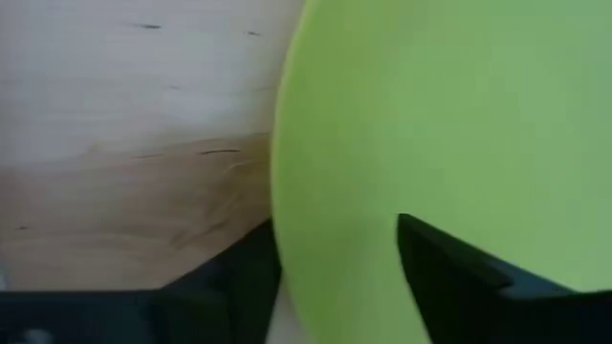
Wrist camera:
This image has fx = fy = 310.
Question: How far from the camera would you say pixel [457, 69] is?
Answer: 11.7 cm

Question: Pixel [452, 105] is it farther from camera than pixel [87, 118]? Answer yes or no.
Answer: Yes

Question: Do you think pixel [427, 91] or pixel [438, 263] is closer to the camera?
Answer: Pixel [438, 263]

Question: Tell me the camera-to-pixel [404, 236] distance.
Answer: 9.5 cm

